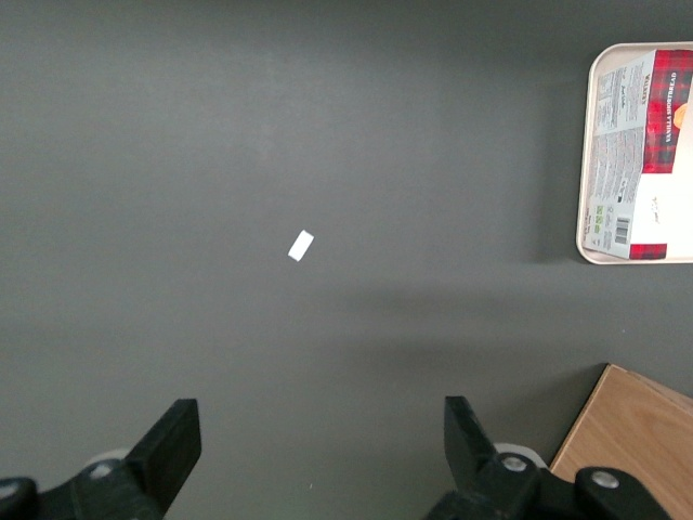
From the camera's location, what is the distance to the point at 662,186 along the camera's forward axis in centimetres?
43.1

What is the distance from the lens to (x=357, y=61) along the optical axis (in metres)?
0.512

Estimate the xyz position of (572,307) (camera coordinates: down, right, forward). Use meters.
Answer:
(0.056, 0.301, 0.564)

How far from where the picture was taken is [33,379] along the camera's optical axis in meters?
0.589

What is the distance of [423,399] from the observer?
58.9 cm

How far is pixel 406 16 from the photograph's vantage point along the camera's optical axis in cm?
50.3

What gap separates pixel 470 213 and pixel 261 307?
30.2 cm

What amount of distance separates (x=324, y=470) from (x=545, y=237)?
0.449 meters

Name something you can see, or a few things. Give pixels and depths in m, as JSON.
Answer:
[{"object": "box", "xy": [639, 151], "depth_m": 0.434}]

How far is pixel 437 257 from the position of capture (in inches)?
21.79

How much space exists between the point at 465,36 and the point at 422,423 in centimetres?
51.1

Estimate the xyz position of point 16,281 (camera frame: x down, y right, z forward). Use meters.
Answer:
(0.021, -0.449, 0.564)

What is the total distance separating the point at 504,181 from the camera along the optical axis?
0.536 meters

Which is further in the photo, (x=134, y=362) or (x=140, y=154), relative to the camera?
(x=134, y=362)

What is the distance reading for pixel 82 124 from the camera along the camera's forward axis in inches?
20.76

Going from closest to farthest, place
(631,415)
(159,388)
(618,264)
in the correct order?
1. (631,415)
2. (618,264)
3. (159,388)

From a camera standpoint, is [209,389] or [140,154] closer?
[140,154]

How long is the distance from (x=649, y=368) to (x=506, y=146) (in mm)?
368
